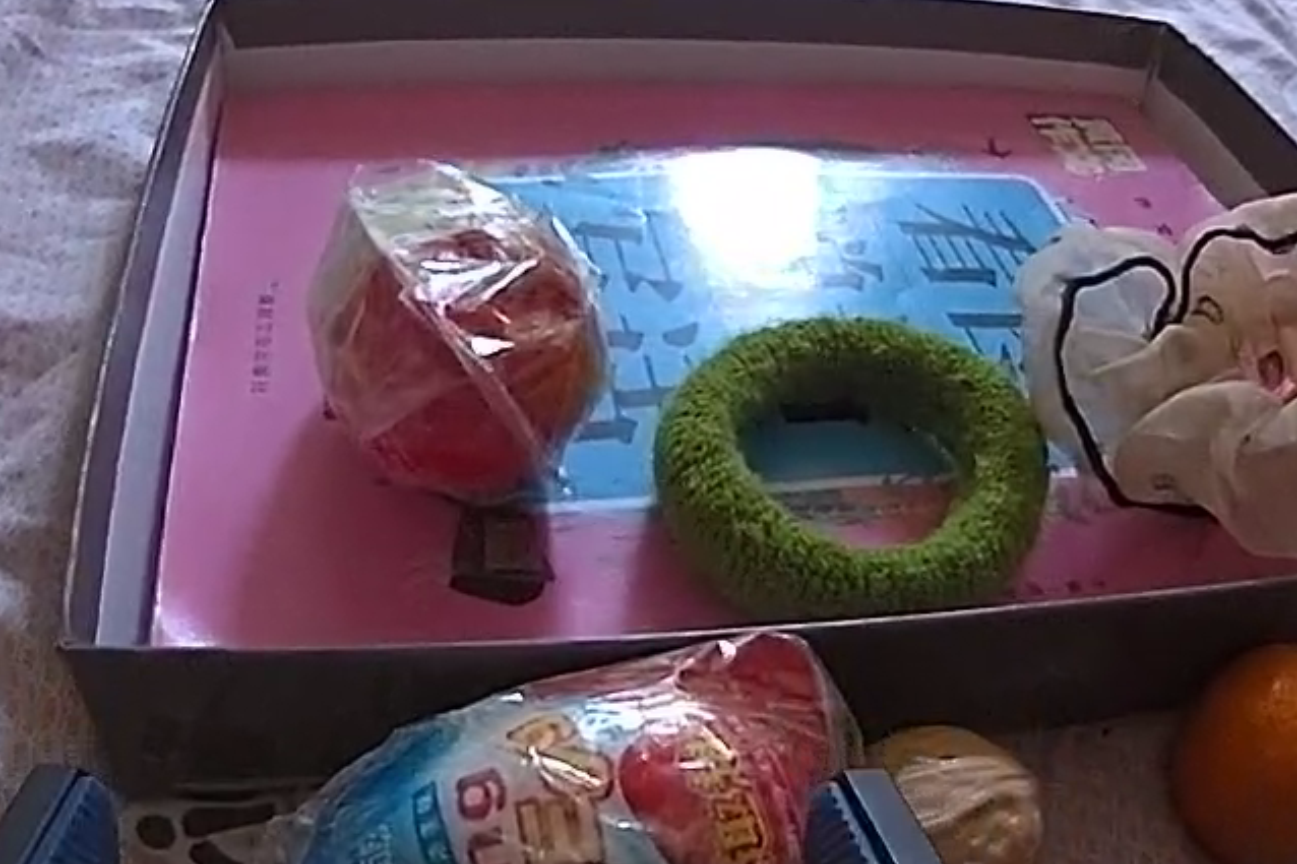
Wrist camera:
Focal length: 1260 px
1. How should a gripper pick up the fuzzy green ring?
Close the jaws gently across one side of the ring, with one jaw inside the hole and the other outside.
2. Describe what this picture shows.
A gripper has a shiny printed packet between its jaws in front of a shallow dark-rimmed box with a pink and blue base, which holds a red round item in clear wrapping, a fuzzy green ring and a pale cloth item with a black outline, while an orange round object and a small tan one sit outside the box.
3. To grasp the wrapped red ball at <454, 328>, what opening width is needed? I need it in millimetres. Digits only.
54
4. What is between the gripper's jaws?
A shiny plastic packet with printed lettering
